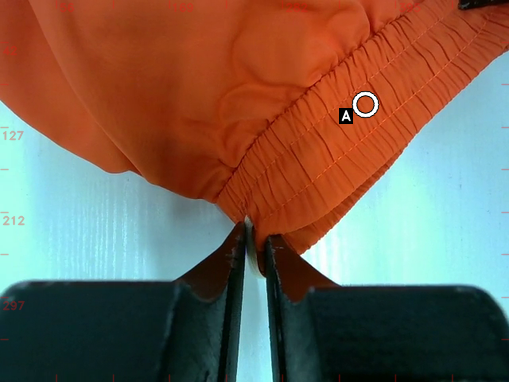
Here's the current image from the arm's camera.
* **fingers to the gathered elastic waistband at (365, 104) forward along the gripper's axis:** 4 cm
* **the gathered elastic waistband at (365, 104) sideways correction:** right: 5 cm
